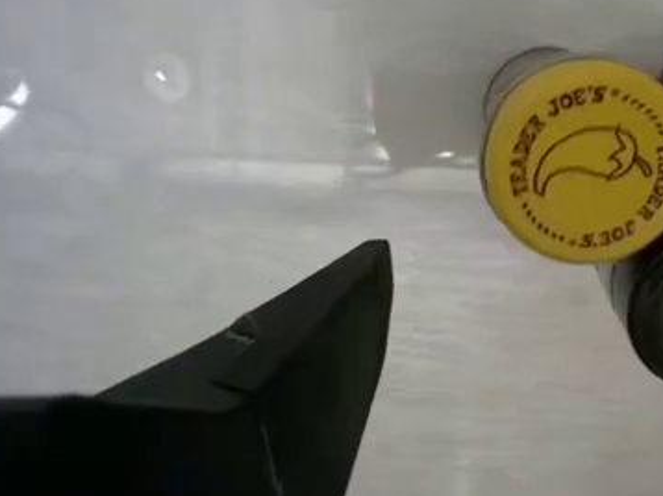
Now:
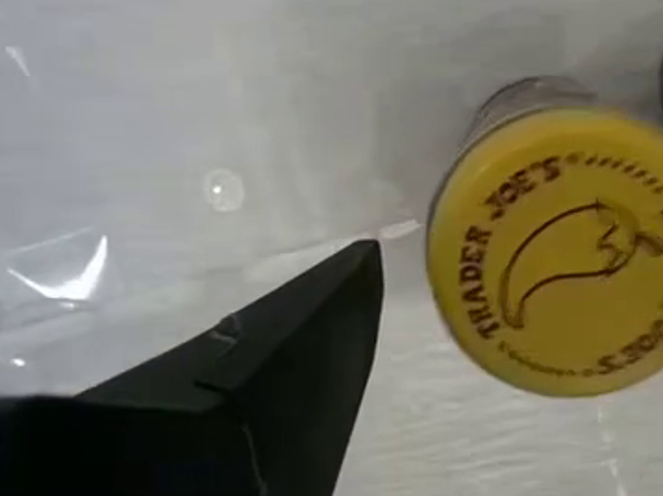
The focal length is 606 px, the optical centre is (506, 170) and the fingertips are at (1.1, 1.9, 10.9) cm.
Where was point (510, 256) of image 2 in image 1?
[552, 144]
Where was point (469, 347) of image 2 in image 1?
[499, 201]
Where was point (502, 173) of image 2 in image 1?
[562, 83]
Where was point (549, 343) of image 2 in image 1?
[554, 213]
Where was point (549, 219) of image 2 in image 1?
[586, 127]
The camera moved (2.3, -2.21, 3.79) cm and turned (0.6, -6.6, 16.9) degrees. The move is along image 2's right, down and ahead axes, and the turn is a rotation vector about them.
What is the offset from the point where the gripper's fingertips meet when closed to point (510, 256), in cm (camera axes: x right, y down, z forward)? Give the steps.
Match in image 1: (552, 144)
Lens distortion: small
With the camera's turn undone = (552, 144) rotated by (-0.6, 6.6, -16.9) degrees = (613, 127)
Disparity in y = 127 - 256 = -129 px
Pixels from centre = 127 - 170 = -43 px
Depth = (focal length · move down - pixels from centre · move ahead) / disparity = (606 · (-2.21) - (-43) · 3.79) / (-129) = (-1339.26 - (-162.97)) / (-129) = -1176.29 / (-129) = 9.1 cm
Right of the camera = (x - centre x) · depth / focal length = (510 - 506) · 9.1 / 606 = 0.1 cm
Down from the camera = (y - centre y) · depth / focal length = (256 - 170) · 9.1 / 606 = 1.3 cm
Offset = (right, down, depth) - fingertips = (0.1, 1.3, 9.1) - (1.1, 1.9, 10.9) = (-1.0, -0.6, -1.8) cm
Would the fingertips close on that exact spot? maybe
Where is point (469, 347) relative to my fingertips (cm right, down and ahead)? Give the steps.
Match in image 1: (499, 201)
Lens distortion: small
With the camera's turn undone = (499, 201) rotated by (-0.6, 6.6, -16.9) degrees = (578, 198)
Disparity in y = 198 - 347 = -149 px
Pixels from centre = 198 - 170 = 28 px
Depth = (focal length · move down - pixels from centre · move ahead) / disparity = (606 · (-2.21) - 28 · 3.79) / (-149) = (-1339.26 - 106.12) / (-149) = -1445.38 / (-149) = 9.7 cm
Right of the camera = (x - centre x) · depth / focal length = (469 - 506) · 9.7 / 606 = -0.6 cm
Down from the camera = (y - centre y) · depth / focal length = (347 - 170) · 9.7 / 606 = 2.8 cm
Offset = (right, down, depth) - fingertips = (-0.6, 2.8, 9.7) - (1.1, 1.9, 10.9) = (-1.7, 0.9, -1.2) cm
Would the fingertips close on that exact spot? yes
